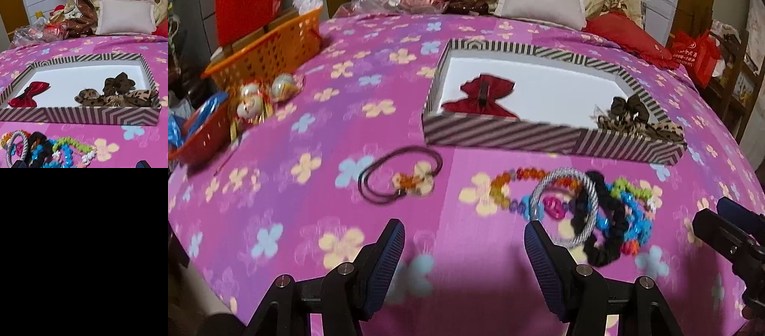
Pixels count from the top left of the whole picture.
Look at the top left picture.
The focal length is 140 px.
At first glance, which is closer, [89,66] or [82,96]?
[82,96]

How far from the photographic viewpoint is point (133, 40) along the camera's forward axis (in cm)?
56.9

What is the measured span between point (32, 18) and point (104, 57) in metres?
1.215

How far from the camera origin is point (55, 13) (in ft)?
3.701

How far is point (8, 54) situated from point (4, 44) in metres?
0.860

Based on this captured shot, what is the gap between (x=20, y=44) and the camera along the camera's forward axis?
94.8 centimetres

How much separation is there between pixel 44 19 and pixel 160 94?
1092 mm

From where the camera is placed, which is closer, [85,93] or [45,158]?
[45,158]

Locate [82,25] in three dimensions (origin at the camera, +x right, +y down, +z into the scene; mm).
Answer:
(-4, -418, 957)

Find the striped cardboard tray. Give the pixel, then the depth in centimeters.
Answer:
(77,116), 21.8 centimeters

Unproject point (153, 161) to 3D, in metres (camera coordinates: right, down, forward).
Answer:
(0.092, 0.093, 0.149)

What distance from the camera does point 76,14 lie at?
1.014 m

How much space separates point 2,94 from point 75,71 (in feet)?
0.668

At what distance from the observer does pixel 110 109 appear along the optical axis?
19.7cm

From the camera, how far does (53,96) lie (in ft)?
1.031

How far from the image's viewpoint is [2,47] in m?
1.532

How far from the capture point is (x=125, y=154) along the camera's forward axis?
0.552 feet
